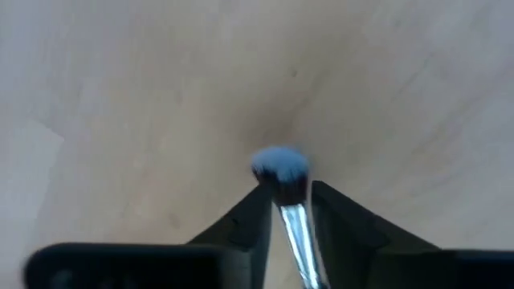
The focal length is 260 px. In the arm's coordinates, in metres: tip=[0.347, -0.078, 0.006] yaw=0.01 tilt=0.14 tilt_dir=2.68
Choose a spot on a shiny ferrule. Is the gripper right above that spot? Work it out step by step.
Shiny ferrule: at (293, 218)
Spot straight below the gripper: (283, 188)
Offset right in the picture ≈ 0.005 m
Offset up in the picture ≈ -0.015 m
Picture right, in the arm's axes = (cos(yaw), sin(yaw)) = (cos(0.01), sin(0.01)) = (1.000, 0.010)
Picture up, in the arm's axes = (-sin(yaw), cos(yaw)) = (-0.010, 1.000)
Move = offset right × picture right + offset up × picture up = 0.005 × (1.000, 0.010) + (-0.015) × (-0.010, 1.000) = (0.005, -0.015) m
Target = tip + move = (0.347, -0.078) + (0.005, -0.015) = (0.352, -0.093) m
Distance to move = √(0.005² + (-0.015)²) = 0.016 m
Lined up (within 0.02 m)? 0.016 < 0.02, so yes
